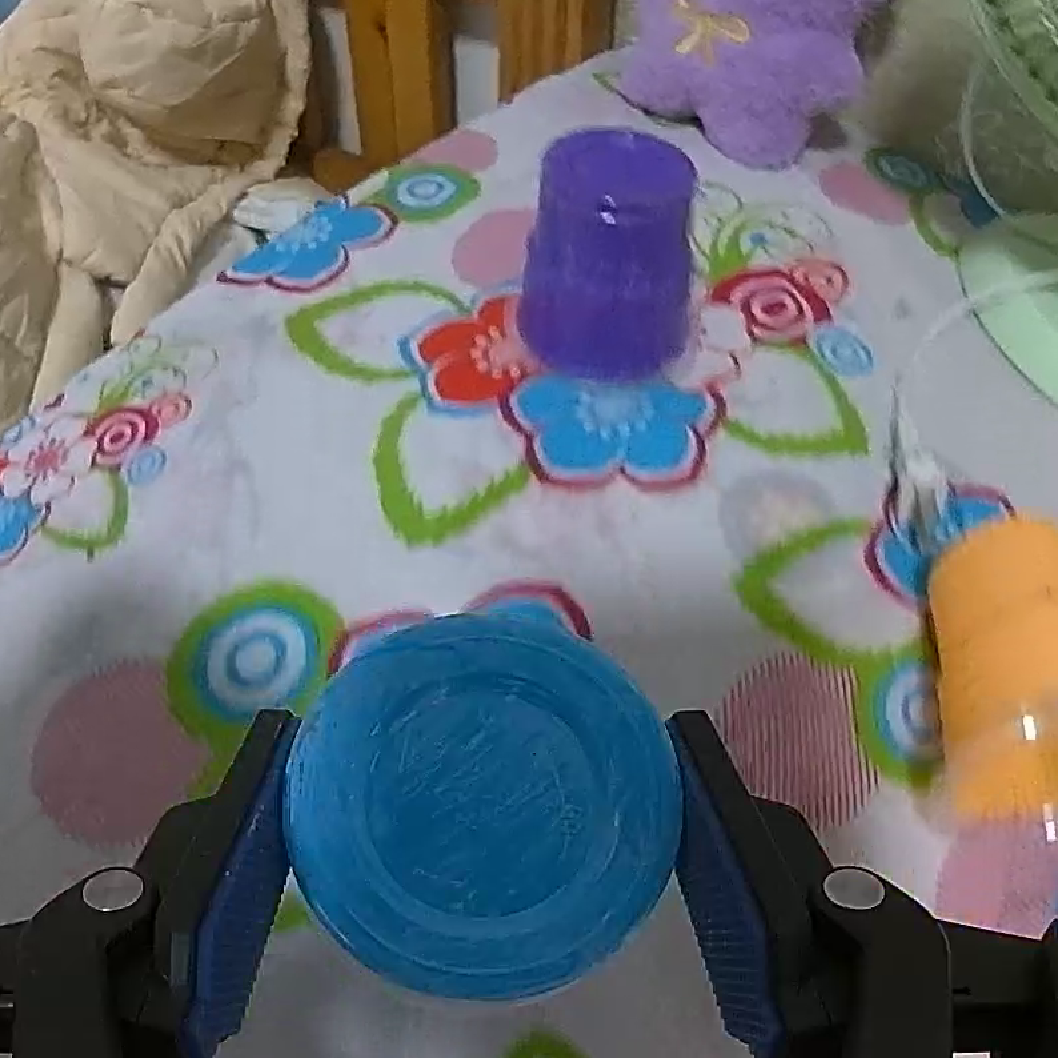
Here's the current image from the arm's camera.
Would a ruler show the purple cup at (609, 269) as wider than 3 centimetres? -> yep
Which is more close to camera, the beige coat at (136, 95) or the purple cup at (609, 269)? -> the purple cup
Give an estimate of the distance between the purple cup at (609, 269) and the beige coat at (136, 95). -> 0.449 metres
